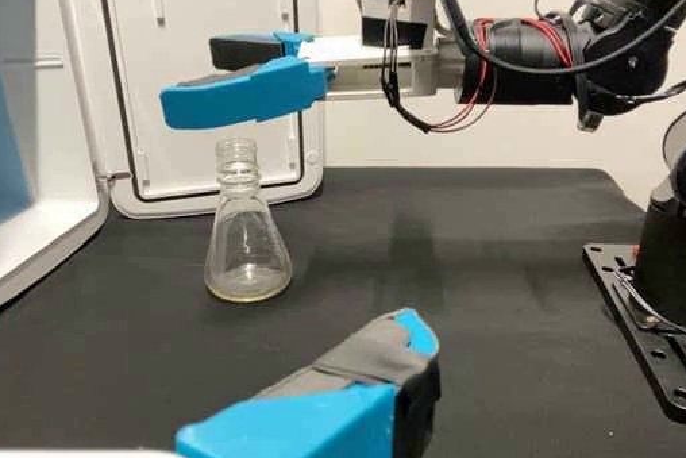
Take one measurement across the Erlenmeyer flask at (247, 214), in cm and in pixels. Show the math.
Actual span ≈ 14.0 cm
Endpoints: (247, 139), (247, 301)
Span in pixels = 301 − 139 = 162 px
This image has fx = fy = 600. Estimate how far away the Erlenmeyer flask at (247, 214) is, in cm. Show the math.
Distance = focal length × actual span / span in pixels = 600 × 14.0 / 162 = 51.9 cm
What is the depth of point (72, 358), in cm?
45.9
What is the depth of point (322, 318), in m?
0.50
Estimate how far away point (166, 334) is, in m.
0.49
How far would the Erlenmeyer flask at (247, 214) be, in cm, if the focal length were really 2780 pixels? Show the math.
Distance = focal length × actual span / span in pixels = 2780 × 14.0 / 162 = 240.2 cm
